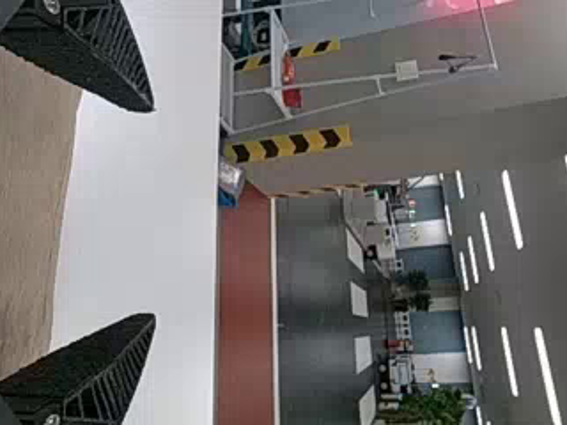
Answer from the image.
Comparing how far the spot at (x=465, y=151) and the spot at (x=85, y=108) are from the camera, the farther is the spot at (x=465, y=151).
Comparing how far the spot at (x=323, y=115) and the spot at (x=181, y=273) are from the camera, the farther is the spot at (x=323, y=115).
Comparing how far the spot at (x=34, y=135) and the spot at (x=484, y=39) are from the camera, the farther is the spot at (x=484, y=39).
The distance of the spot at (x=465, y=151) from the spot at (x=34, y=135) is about 2.5 m.
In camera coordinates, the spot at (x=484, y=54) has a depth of 2.0 m.
